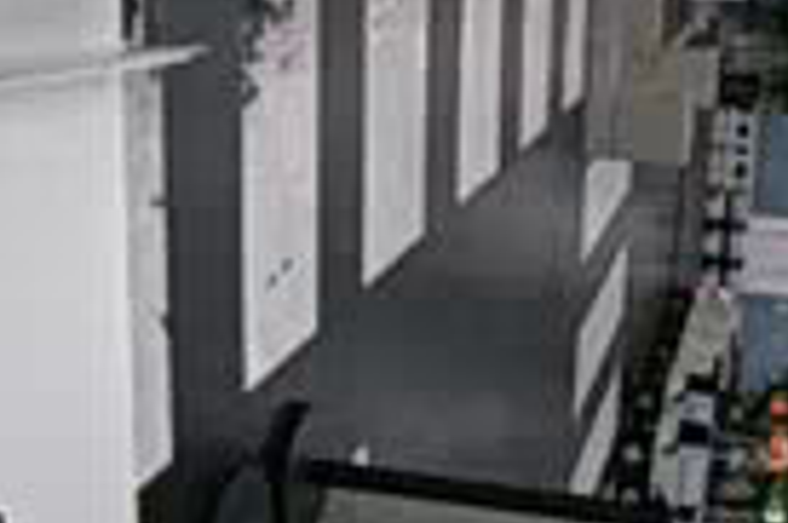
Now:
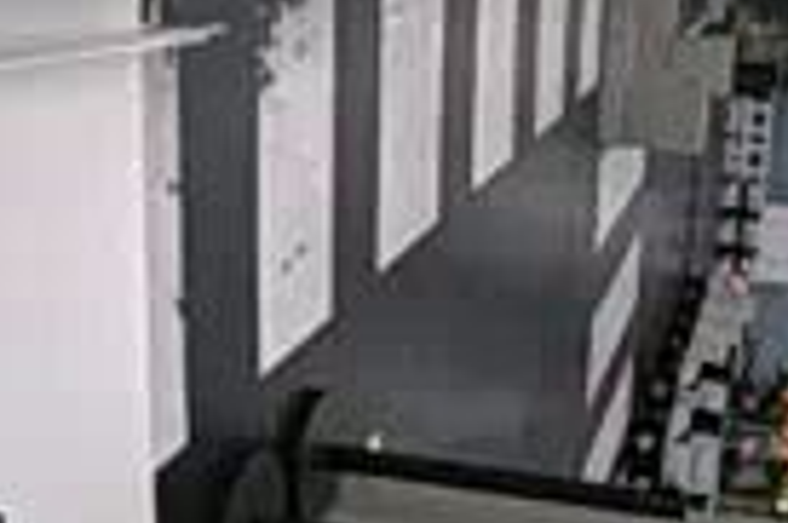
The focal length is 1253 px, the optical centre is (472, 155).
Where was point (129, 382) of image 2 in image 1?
[114, 398]
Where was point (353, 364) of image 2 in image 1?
[340, 379]
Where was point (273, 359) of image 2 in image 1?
[258, 374]
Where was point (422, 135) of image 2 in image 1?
[407, 149]
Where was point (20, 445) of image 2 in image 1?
[3, 455]
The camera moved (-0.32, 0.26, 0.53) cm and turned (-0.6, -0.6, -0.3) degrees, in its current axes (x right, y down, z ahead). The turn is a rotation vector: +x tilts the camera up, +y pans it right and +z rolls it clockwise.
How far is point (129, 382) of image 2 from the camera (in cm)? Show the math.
Same point in image 1: (114, 398)
Lens distortion: small
Without the rotation = (114, 398) rotated by (0.6, 0.6, 0.3) degrees = (128, 382)
Disparity in x = 128 − 129 = -1 px, too small to triangulate
Depth by eye ≈ 62.8 cm
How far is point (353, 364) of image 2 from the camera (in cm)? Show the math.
Same point in image 1: (340, 379)
Lens distortion: small
Without the rotation = (340, 379) rotated by (0.6, 0.6, 0.3) degrees = (352, 365)
Disparity in x = 352 − 353 = -1 px, too small to triangulate
Depth by eye ≈ 322.7 cm
